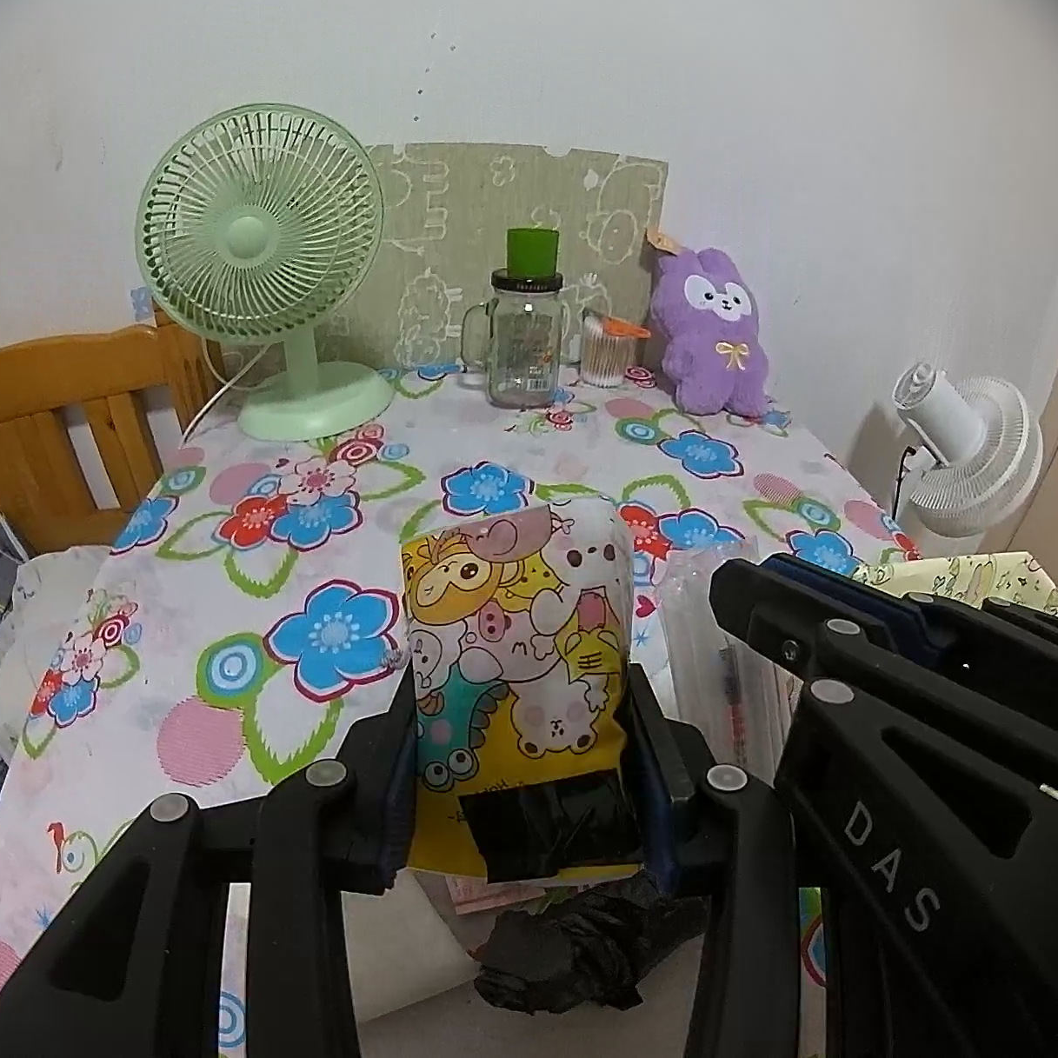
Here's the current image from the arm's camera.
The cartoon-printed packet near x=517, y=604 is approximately 0.038 metres in width.
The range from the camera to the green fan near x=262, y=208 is 0.313 metres.
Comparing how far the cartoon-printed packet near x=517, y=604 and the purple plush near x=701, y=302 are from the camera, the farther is the purple plush.
